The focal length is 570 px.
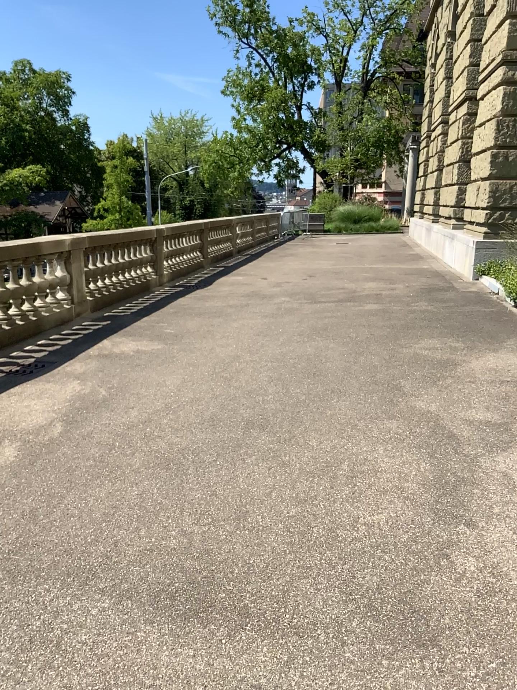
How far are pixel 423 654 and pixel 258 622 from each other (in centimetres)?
58

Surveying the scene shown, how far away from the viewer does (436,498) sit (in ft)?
9.56

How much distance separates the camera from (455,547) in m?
2.53

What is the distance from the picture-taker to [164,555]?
2.49 m

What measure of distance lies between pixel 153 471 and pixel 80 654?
1309mm

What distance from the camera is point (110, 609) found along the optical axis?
2.17 meters

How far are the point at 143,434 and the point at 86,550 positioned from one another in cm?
125

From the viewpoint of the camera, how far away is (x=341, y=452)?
3449mm

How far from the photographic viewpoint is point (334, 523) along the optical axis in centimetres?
272

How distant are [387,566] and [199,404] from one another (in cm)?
215

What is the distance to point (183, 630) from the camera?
2.07m

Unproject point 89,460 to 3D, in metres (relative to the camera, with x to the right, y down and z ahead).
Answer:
(-0.99, 0.72, 3.36)

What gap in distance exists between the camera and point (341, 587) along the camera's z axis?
89.8 inches

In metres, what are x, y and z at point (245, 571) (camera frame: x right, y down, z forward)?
(-0.05, 0.97, 2.39)

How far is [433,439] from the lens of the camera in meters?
3.59

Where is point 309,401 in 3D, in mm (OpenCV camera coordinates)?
(391, 479, 4297)

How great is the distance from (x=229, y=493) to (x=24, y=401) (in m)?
2.25

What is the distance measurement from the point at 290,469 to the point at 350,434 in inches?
24.1
